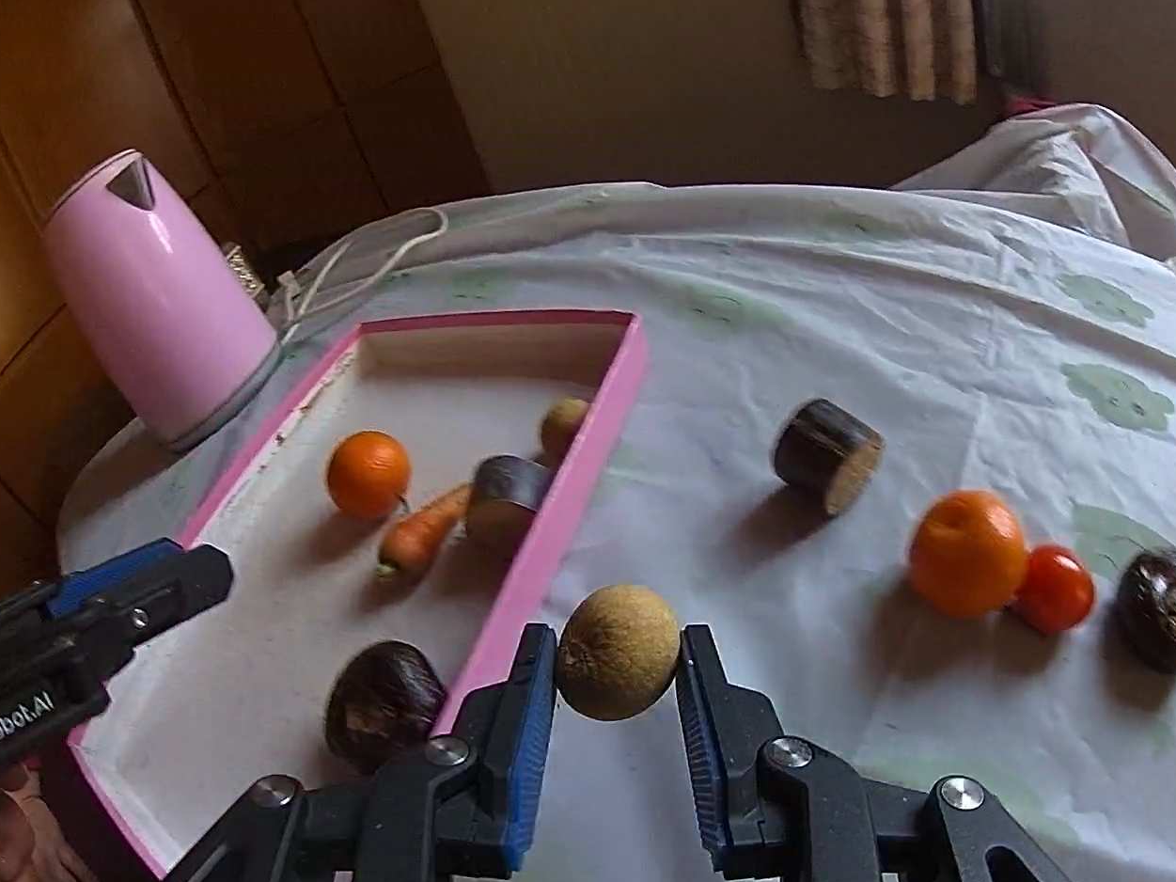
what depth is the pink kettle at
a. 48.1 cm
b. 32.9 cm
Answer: b
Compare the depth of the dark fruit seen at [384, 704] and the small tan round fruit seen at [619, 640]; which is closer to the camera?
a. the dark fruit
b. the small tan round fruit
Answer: b
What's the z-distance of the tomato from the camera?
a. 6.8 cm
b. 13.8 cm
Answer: b
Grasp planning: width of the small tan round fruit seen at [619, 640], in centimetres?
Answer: 2.3 cm
